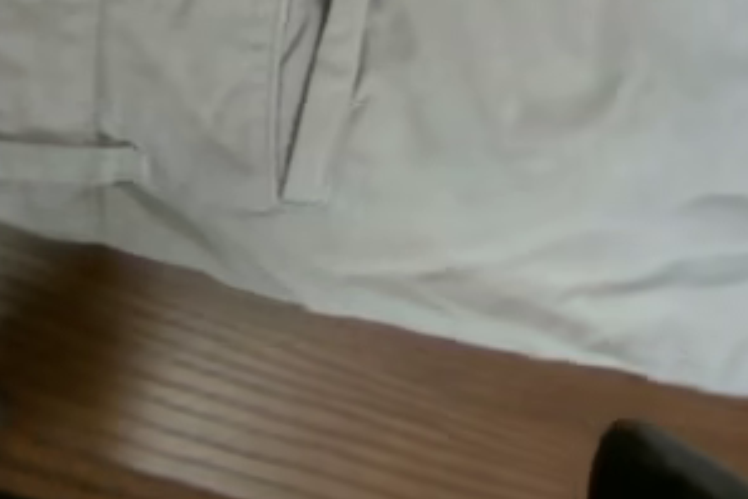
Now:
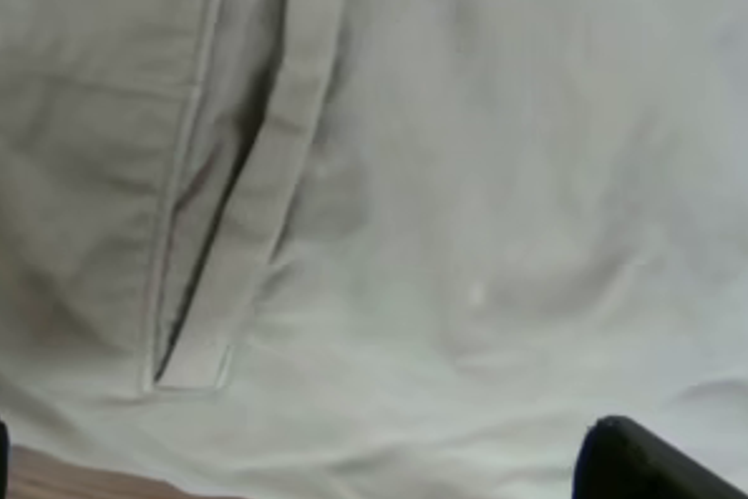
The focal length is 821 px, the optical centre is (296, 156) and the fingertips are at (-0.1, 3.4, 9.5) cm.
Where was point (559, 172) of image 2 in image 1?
[558, 14]
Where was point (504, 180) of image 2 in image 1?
[516, 20]
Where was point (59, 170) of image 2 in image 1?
[202, 34]
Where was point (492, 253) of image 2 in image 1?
[518, 77]
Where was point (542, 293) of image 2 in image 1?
[564, 112]
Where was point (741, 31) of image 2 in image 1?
out of view
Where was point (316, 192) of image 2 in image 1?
[378, 37]
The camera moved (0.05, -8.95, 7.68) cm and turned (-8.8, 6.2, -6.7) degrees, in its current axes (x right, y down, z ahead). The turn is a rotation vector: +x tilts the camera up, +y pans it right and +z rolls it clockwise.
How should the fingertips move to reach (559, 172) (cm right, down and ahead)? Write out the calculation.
Match in image 1: (558, 14)
Lens distortion: small
Without the rotation = (558, 14) rotated by (8.8, -6.2, 6.7) degrees = (493, -87)
Shift in y = -87 - 172 = -259 px
Pixels from centre = -87 - 156 = -243 px
Depth = (focal length * move down - pixels from centre * move ahead) / shift = (821 * (-8.95) - (-243) * 7.68) / (-259) = (-7347.95 - (-1866.24)) / (-259) = -5481.71 / (-259) = 21.2 cm
Right of the camera = (x - centre x) * depth / focal length = (559 - 296) * 21.2 / 821 = 6.8 cm
Down from the camera = (y - centre y) * depth / focal length = (172 - 156) * 21.2 / 821 = 0.4 cm
Offset = (right, down, depth) - fingertips = (6.8, 0.4, 21.2) - (-0.1, 3.4, 9.5) = (6.9, -3.0, 11.7) cm
Would the fingertips close on that exact spot? no
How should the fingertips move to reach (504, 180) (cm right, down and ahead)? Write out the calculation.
Match in image 1: (516, 20)
Lens distortion: small
Without the rotation = (516, 20) rotated by (8.8, -6.2, 6.7) degrees = (451, -87)
Shift in y = -87 - 180 = -267 px
Pixels from centre = -87 - 156 = -243 px
Depth = (focal length * move down - pixels from centre * move ahead) / shift = (821 * (-8.95) - (-243) * 7.68) / (-267) = (-7347.95 - (-1866.24)) / (-267) = -5481.71 / (-267) = 20.5 cm
Right of the camera = (x - centre x) * depth / focal length = (504 - 296) * 20.5 / 821 = 5.2 cm
Down from the camera = (y - centre y) * depth / focal length = (180 - 156) * 20.5 / 821 = 0.6 cm
Offset = (right, down, depth) - fingertips = (5.2, 0.6, 20.5) - (-0.1, 3.4, 9.5) = (5.3, -2.8, 11.0) cm
Would the fingertips close on that exact spot? no
